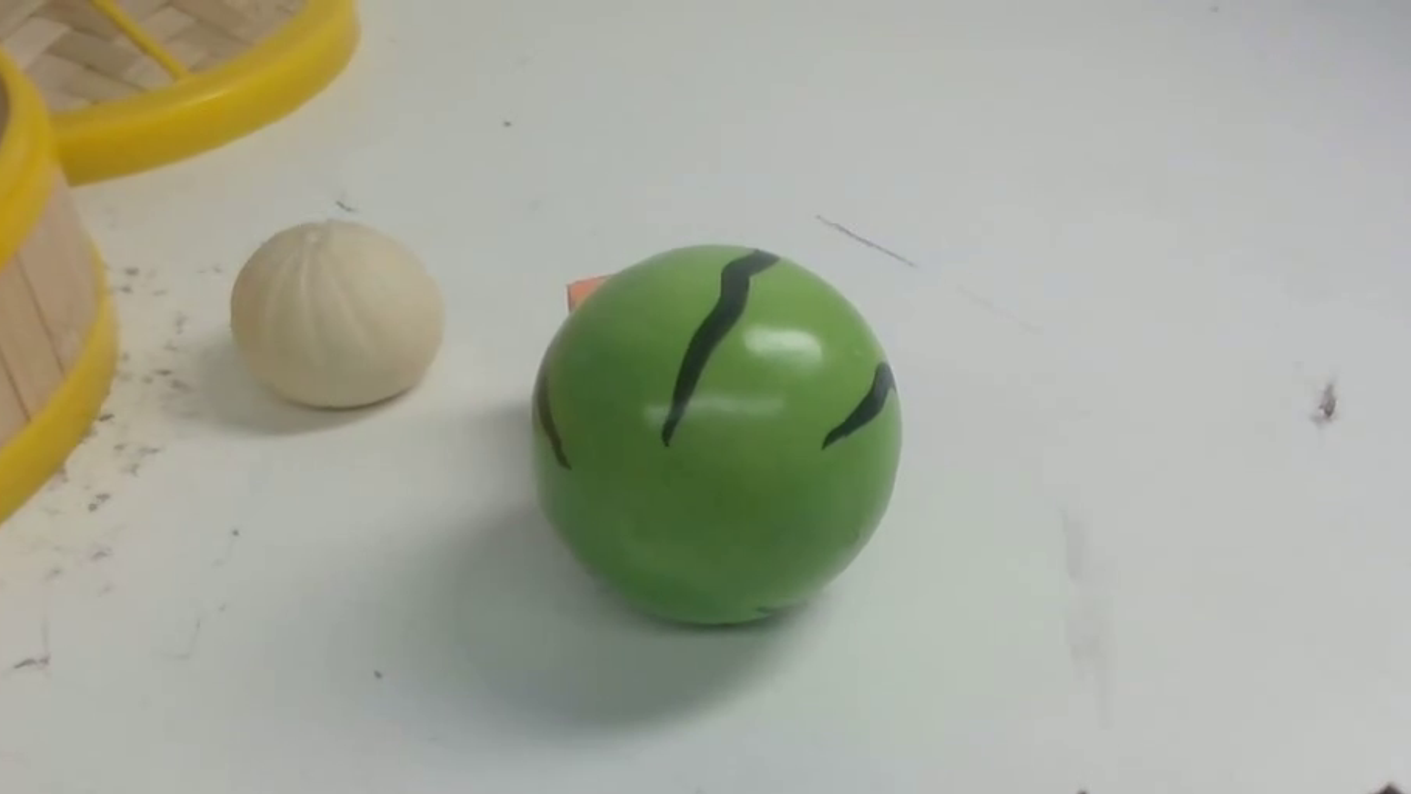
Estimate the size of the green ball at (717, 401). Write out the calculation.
Physical size: about 7.4 cm
Edges: (717, 247), (717, 624)
Size in the image = 624 - 247 = 377 px
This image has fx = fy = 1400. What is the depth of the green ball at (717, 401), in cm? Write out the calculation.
Depth = focal length * physical size / size in the image = 1400 * 7.4 / 377 = 27.5 cm
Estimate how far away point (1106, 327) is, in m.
0.381
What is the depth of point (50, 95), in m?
0.460
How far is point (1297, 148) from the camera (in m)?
0.448
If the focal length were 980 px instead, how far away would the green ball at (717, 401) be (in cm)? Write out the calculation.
Depth = focal length * physical size / size in the image = 980 * 7.4 / 377 = 19.2 cm
